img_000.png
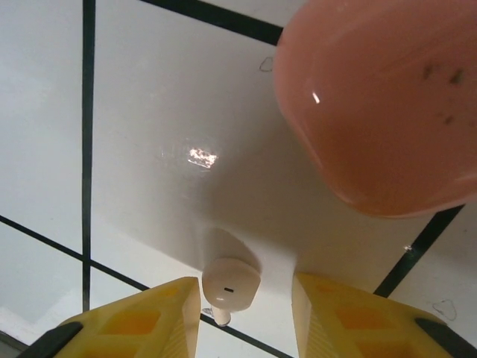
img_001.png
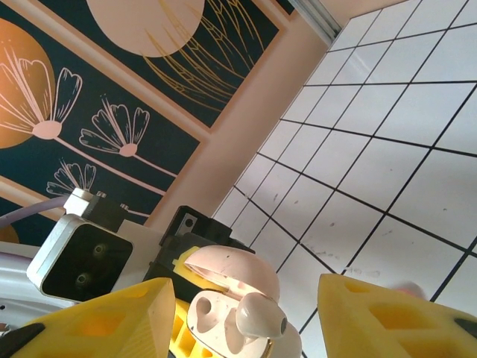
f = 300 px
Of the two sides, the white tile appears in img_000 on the left.
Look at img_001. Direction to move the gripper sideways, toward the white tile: right.
